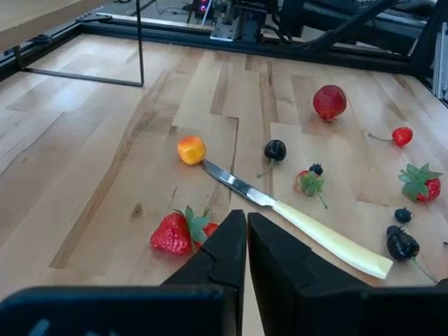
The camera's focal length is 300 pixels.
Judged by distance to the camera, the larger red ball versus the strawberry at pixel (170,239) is farther.
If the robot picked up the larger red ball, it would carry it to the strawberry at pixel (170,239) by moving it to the left in the frame.
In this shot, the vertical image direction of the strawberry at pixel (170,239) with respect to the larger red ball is down.
